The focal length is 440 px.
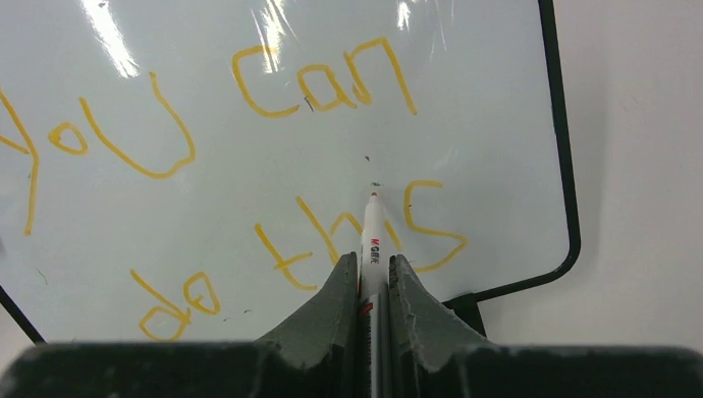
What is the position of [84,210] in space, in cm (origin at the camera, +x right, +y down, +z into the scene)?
(-12.6, 0.5, 21.6)

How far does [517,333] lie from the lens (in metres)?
0.25

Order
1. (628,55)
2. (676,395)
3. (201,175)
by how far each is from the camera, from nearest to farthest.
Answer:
(676,395) → (201,175) → (628,55)

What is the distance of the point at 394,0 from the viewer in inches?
6.90

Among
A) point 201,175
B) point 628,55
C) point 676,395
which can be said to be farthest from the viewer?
point 628,55

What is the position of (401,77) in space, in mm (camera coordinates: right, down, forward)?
(22, -51, 187)

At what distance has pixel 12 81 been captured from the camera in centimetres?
19.2

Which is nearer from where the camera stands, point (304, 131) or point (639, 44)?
point (304, 131)

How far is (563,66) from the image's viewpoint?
1.096 feet

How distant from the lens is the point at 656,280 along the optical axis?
0.799ft

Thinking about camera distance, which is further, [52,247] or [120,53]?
[52,247]

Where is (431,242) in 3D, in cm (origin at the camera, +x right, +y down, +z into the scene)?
(4.0, 2.2, 21.9)

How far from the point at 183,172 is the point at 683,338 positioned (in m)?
0.27

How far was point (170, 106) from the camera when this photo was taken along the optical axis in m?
0.20

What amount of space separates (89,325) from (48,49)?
143 mm

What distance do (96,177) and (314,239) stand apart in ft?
0.34

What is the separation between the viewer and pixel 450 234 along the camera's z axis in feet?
0.71

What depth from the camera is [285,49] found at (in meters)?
0.18

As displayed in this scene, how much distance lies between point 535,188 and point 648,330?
0.373ft

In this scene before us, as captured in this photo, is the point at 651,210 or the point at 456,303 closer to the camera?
the point at 456,303

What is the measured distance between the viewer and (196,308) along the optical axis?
0.24 meters

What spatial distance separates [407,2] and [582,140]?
0.19 metres

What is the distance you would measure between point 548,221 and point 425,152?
73 mm
